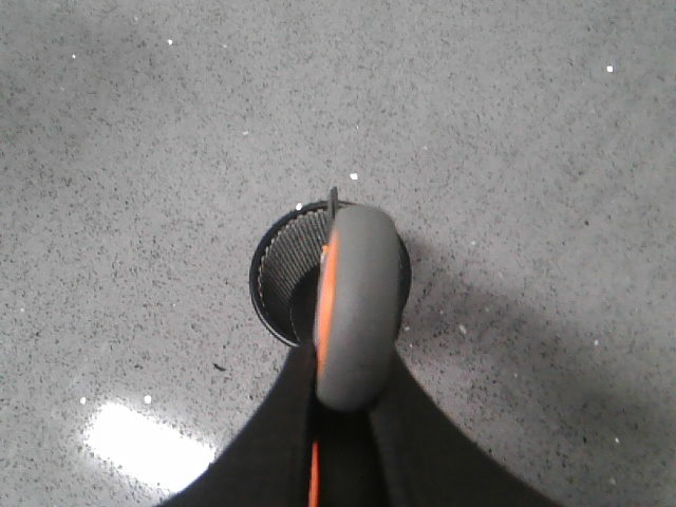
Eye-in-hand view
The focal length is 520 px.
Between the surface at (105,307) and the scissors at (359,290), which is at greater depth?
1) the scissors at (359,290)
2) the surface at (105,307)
2)
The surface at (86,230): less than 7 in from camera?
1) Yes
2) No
2)
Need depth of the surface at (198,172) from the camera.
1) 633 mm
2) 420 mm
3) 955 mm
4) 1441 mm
2)
